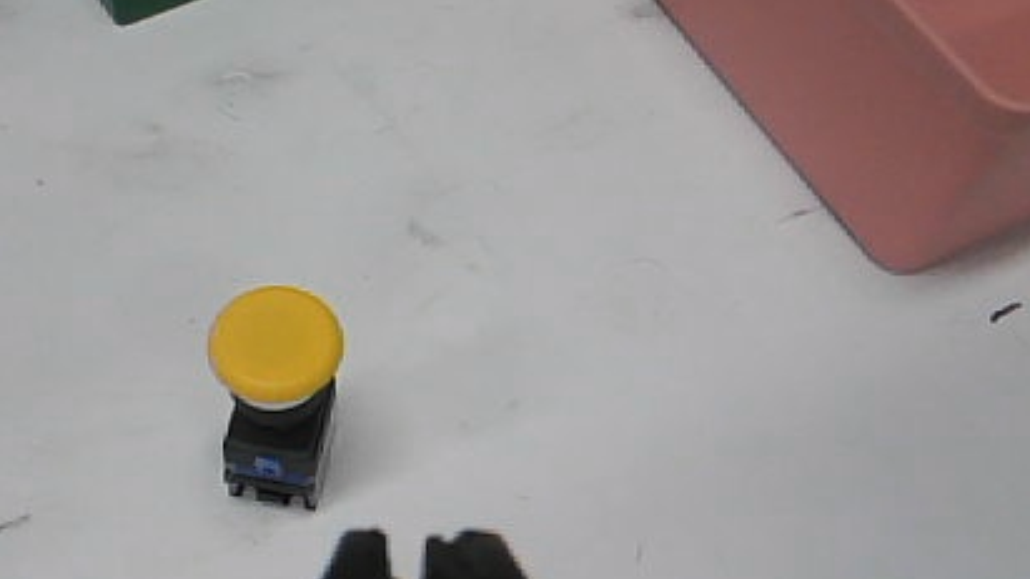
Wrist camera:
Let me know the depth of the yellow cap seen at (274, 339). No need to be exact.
34 centimetres
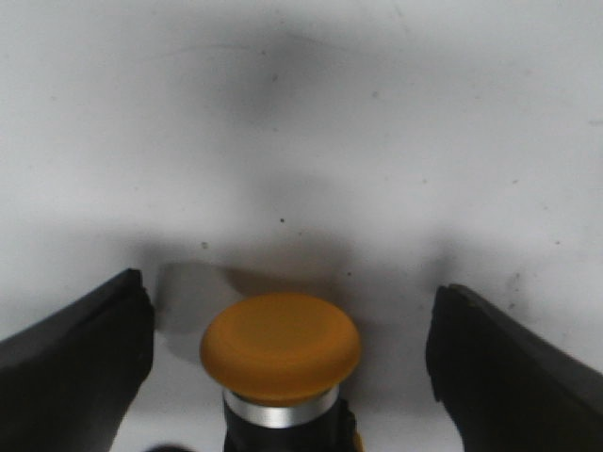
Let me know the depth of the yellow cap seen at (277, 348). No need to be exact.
11 centimetres
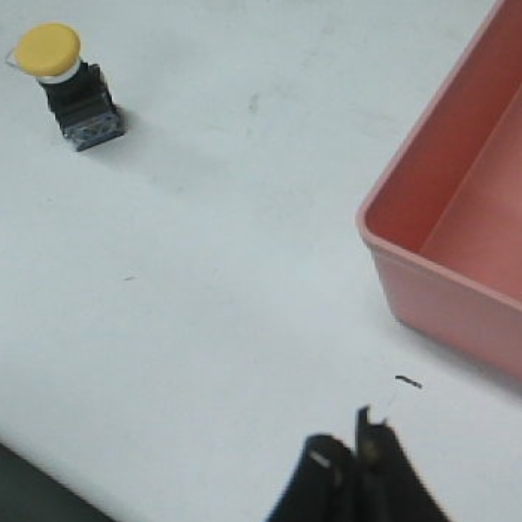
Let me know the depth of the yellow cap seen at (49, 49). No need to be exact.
42 centimetres
